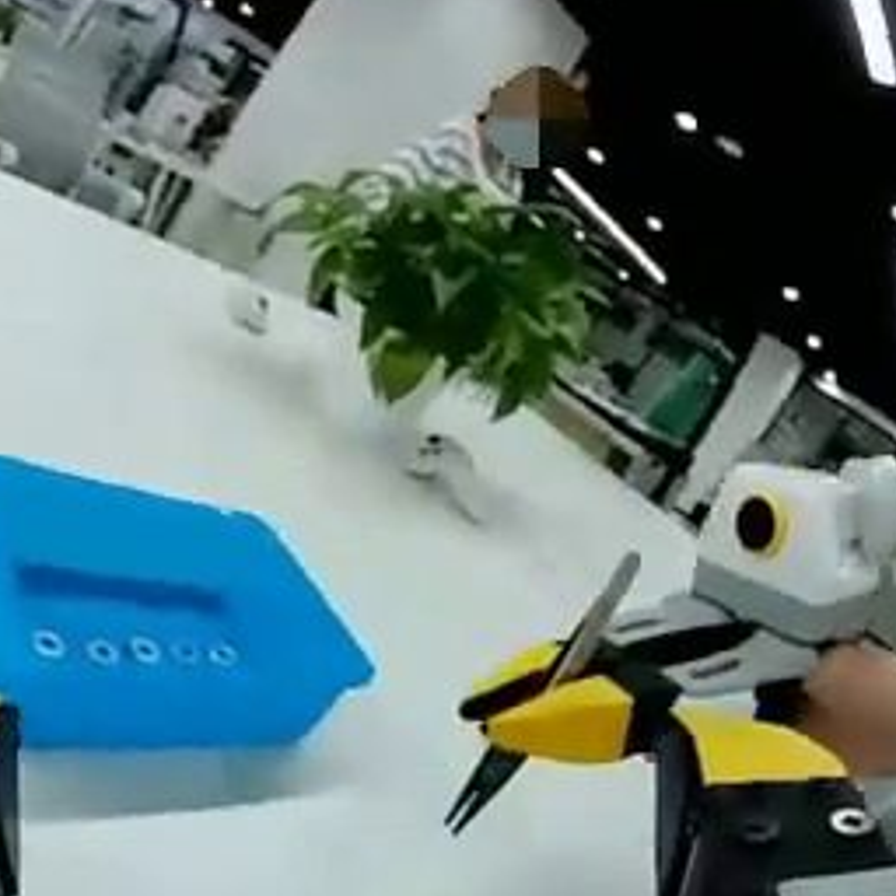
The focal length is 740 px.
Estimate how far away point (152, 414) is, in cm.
56.9
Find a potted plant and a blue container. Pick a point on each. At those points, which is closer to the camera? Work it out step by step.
Potted plant: pixel (470, 285), depth ≈ 75.1 cm
Blue container: pixel (138, 617), depth ≈ 33.0 cm
Comparison: 33.0 < 75.1
Closer: blue container
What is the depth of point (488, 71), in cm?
326.1
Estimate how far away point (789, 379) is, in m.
5.11
